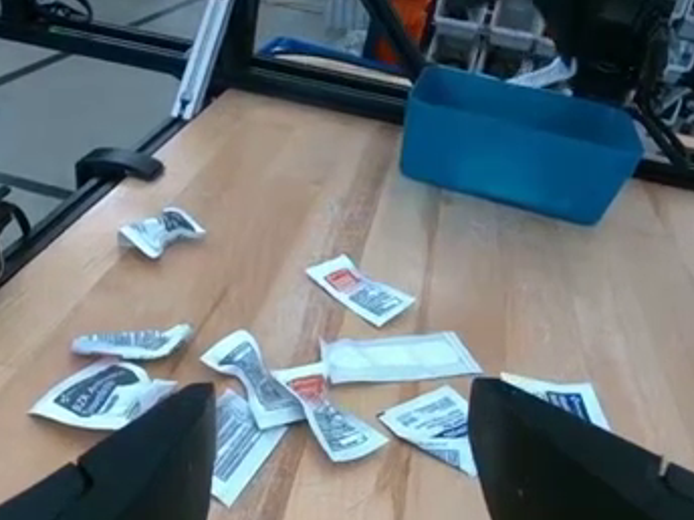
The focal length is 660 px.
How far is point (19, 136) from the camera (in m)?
2.248
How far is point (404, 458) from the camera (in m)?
0.295
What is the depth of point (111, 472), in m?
0.072
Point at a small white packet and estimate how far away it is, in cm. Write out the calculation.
Position in the image: (362, 293)
Edge pixels: (317, 264), (398, 314)
Size in the image = √((398 - 317)² + (314 - 264)²) = 95 px
True size ≈ 6.1 cm
Depth = focal length · true size / size in the image = 660 · 6.1 / 95 = 42.4 cm
